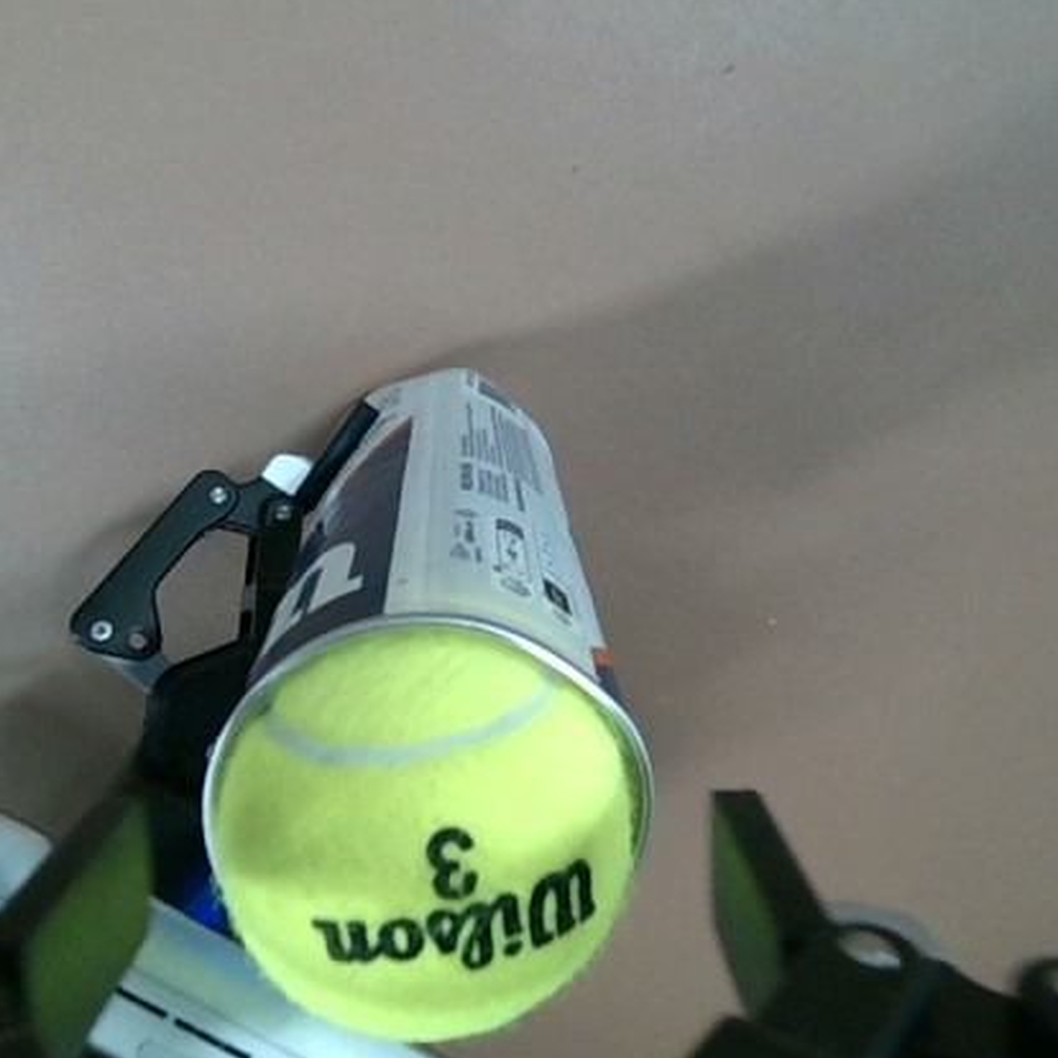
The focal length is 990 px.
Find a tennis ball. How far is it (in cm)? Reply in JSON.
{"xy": [425, 801], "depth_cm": 14.5}
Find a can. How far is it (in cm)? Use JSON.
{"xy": [443, 525], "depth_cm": 19.6}
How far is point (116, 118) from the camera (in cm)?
32.2
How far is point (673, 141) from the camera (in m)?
0.331
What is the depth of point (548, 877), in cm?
14.7
